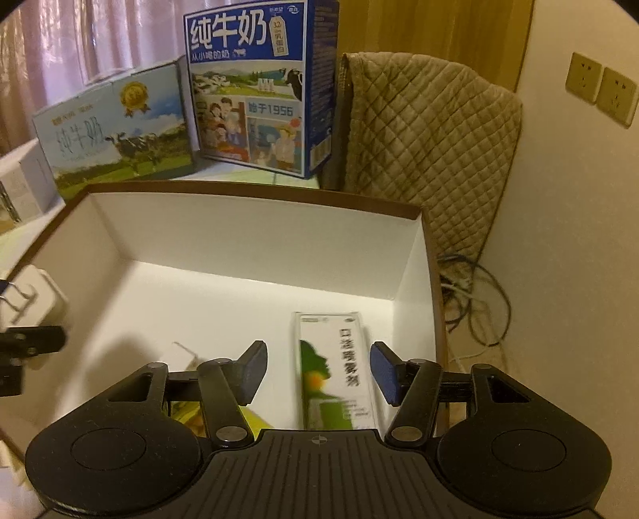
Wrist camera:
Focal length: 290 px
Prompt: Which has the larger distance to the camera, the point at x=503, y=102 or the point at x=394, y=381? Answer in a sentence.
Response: The farther one is the point at x=503, y=102.

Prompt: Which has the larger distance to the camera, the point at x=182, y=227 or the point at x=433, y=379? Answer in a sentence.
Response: The farther one is the point at x=182, y=227.

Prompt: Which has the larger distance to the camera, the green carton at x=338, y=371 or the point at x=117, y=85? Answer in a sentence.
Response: The farther one is the point at x=117, y=85.

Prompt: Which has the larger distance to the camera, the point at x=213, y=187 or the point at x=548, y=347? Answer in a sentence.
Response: The farther one is the point at x=548, y=347.

